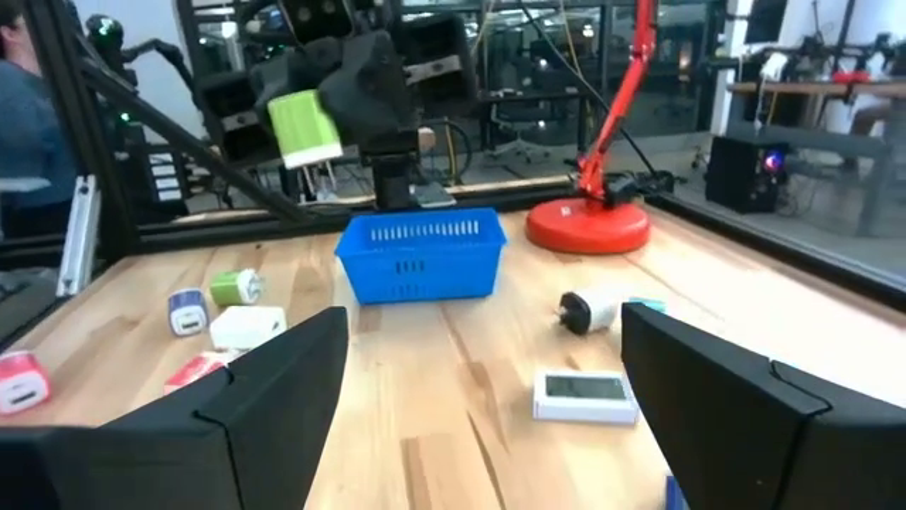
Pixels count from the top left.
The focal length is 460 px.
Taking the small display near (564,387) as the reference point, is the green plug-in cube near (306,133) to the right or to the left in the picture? left
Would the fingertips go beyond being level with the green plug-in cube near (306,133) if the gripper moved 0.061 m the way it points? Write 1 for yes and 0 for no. 0
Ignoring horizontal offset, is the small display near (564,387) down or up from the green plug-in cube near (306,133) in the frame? down
